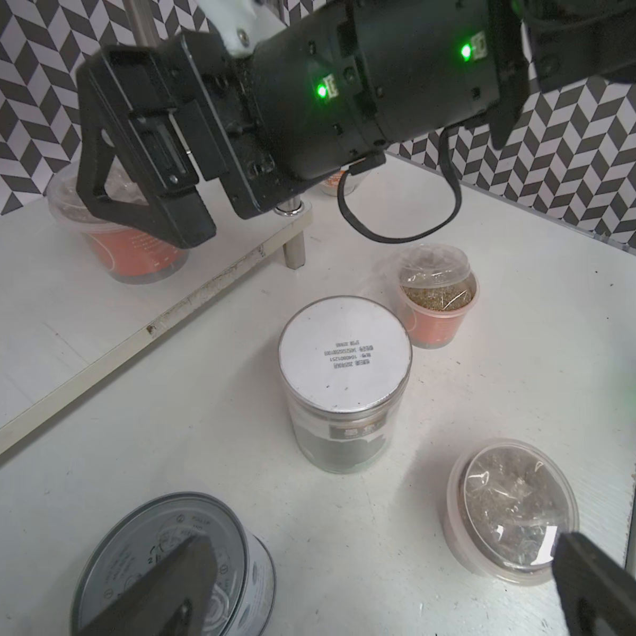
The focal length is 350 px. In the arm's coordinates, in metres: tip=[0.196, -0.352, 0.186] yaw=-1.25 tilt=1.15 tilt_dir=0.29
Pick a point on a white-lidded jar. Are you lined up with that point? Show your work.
White-lidded jar: pixel (344, 353)
Going straight down, the gripper lands at: (348, 599)
Error right in the image ~ -0.008 m
Error up in the image ~ 0.110 m
Image right, in the arm's axes = (cos(yaw), sin(yaw)) = (cos(-1.25), sin(-1.25)) = (0.315, -0.949)
Image up, in the arm's axes = (-sin(yaw), cos(yaw)) = (0.949, 0.315)
Move = error right * image right + error up * image up = -0.008 * (0.315, -0.949) + 0.110 * (0.949, 0.315) = (0.102, 0.042) m
New position = tip + move = (0.196, -0.352) + (0.102, 0.042) = (0.298, -0.310) m
Distance to move = sqrt(0.102**2 + 0.042**2) = 0.110 m
Lined up (within 0.02 m)? 0.110 >= 0.02, so no
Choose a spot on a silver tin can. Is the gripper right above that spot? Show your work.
Silver tin can: pixel (201, 518)
Going straight down, the gripper lands at: (348, 599)
Error right in the image ~ -0.077 m
Error up in the image ~ 0.026 m
Image right, in the arm's axes = (cos(yaw), sin(yaw)) = (cos(-1.25), sin(-1.25)) = (0.315, -0.949)
Image up, in the arm's axes = (-sin(yaw), cos(yaw)) = (0.949, 0.315)
Move = error right * image right + error up * image up = -0.077 * (0.315, -0.949) + 0.026 * (0.949, 0.315) = (0.000, 0.081) m
New position = tip + move = (0.196, -0.352) + (0.000, 0.081) = (0.196, -0.271) m
Distance to move = sqrt(0.000**2 + 0.081**2) = 0.081 m
Lined up (within 0.02 m)? 0.081 >= 0.02, so no
